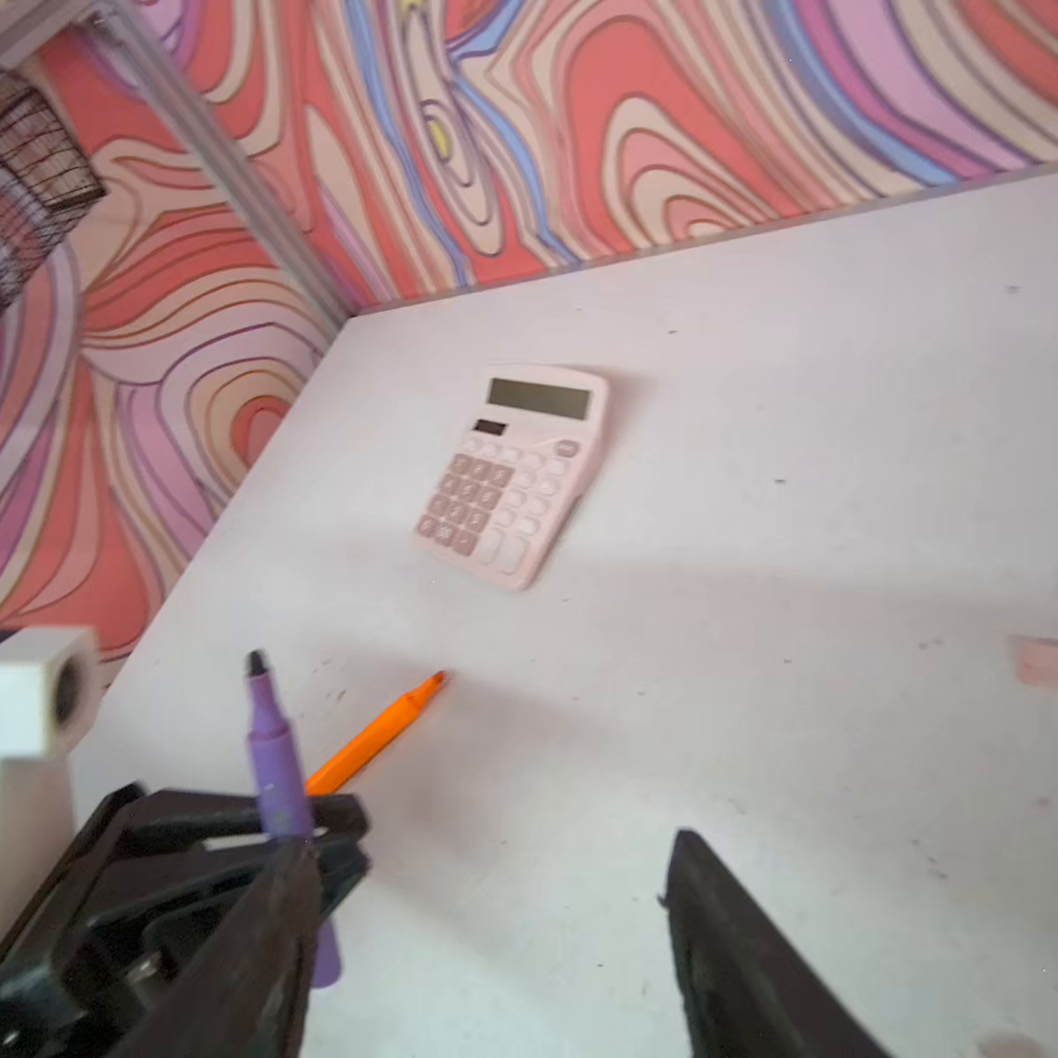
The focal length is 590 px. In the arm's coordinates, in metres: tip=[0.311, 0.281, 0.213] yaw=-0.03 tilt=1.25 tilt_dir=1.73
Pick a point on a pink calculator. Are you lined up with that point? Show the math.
Pink calculator: at (517, 477)
Going straight down, the gripper lands at: (731, 994)
Error right in the picture ≈ -0.062 m
Error up in the picture ≈ 0.271 m
Picture right, in the arm's axes = (cos(yaw), sin(yaw)) = (cos(-0.03), sin(-0.03)) = (1.000, -0.030)
Picture up, in the arm's axes = (-sin(yaw), cos(yaw)) = (0.030, 1.000)
Move = error right × picture right + error up × picture up = -0.062 × (1.000, -0.030) + 0.271 × (0.030, 1.000) = (-0.054, 0.273) m
New position = tip + move = (0.311, 0.281) + (-0.054, 0.273) = (0.257, 0.554) m
Length of the move = √((-0.054)² + 0.273²) = 0.278 m
Lined up (within 0.02 m)? 0.278 ≥ 0.02, so no
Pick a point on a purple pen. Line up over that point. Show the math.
Purple pen: at (274, 750)
Going straight down, the gripper lands at: (731, 994)
Error right in the picture ≈ -0.096 m
Error up in the picture ≈ 0.052 m
Picture right, in the arm's axes = (cos(yaw), sin(yaw)) = (cos(-0.03), sin(-0.03)) = (1.000, -0.030)
Picture up, in the arm's axes = (-sin(yaw), cos(yaw)) = (0.030, 1.000)
Move = error right × picture right + error up × picture up = -0.096 × (1.000, -0.030) + 0.052 × (0.030, 1.000) = (-0.094, 0.055) m
New position = tip + move = (0.311, 0.281) + (-0.094, 0.055) = (0.217, 0.336) m
Length of the move = √((-0.094)² + 0.055²) = 0.109 m
Lined up before moving (within 0.02 m)? 0.109 ≥ 0.02, so no
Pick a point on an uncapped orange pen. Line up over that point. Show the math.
Uncapped orange pen: at (380, 733)
Going straight down, the gripper lands at: (731, 994)
Error right in the picture ≈ -0.171 m
Error up in the picture ≈ 0.130 m
Picture right, in the arm's axes = (cos(yaw), sin(yaw)) = (cos(-0.03), sin(-0.03)) = (1.000, -0.030)
Picture up, in the arm's axes = (-sin(yaw), cos(yaw)) = (0.030, 1.000)
Move = error right × picture right + error up × picture up = -0.171 × (1.000, -0.030) + 0.130 × (0.030, 1.000) = (-0.167, 0.135) m
New position = tip + move = (0.311, 0.281) + (-0.167, 0.135) = (0.144, 0.416) m
Length of the move = √((-0.167)² + 0.135²) = 0.215 m
Lined up before moving (within 0.02 m)? 0.215 ≥ 0.02, so no
